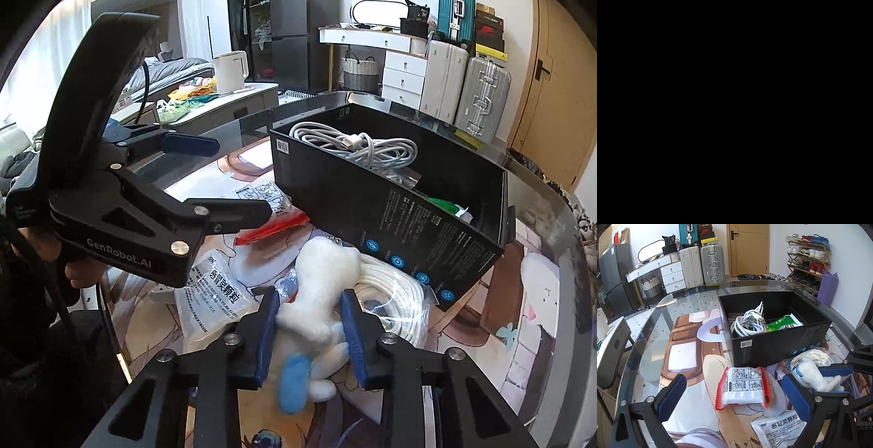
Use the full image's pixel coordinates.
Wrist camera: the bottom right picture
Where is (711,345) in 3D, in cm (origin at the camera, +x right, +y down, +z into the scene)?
(-4.4, 1.8, 21.0)

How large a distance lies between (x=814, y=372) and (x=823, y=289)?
144.5 centimetres

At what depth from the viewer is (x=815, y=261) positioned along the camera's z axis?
980 mm

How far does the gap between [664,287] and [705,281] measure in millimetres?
730

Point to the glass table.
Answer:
[648,333]

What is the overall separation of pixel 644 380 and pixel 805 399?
0.243 metres

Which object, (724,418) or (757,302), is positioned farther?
(757,302)

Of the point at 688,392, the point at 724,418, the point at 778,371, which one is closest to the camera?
the point at 724,418

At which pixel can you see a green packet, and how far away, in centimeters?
(782, 325), 20.8 centimeters

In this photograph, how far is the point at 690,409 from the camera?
123 mm

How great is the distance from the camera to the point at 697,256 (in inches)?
52.46

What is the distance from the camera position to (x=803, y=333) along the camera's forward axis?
0.139 meters

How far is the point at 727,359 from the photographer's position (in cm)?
18.7

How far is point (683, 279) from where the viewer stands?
1514 millimetres

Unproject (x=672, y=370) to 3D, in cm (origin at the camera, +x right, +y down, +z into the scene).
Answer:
(-10.8, 5.7, 17.0)

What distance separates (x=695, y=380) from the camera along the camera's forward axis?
157 mm

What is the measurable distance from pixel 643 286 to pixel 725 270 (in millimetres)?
1596

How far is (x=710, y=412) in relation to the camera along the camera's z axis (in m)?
0.122

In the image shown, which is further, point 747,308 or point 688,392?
point 747,308
